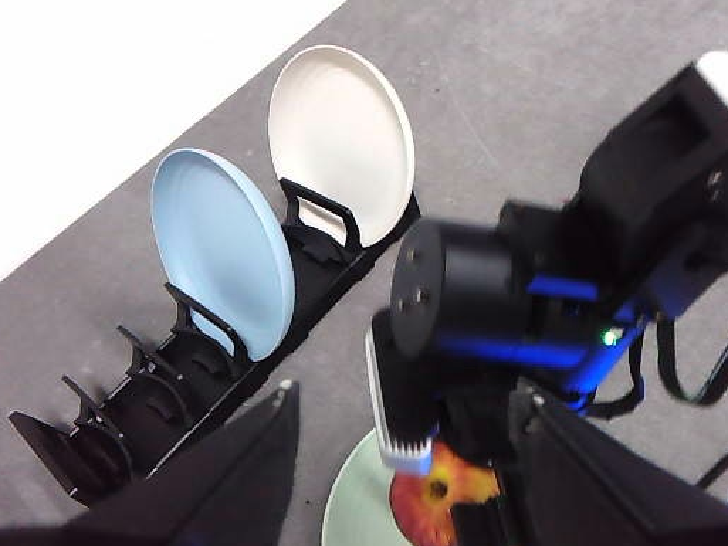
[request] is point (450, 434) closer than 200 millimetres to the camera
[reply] no
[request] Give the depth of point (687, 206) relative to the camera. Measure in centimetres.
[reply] 21.8 centimetres from the camera.
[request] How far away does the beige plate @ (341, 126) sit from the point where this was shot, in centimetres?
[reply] Looks like 65.9 centimetres.
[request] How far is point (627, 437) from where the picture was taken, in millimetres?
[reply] About 483 millimetres.
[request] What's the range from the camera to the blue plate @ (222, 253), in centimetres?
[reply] Approximately 62.5 centimetres.
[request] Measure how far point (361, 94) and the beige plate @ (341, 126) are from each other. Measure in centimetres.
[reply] Straight line: 4.7 centimetres.
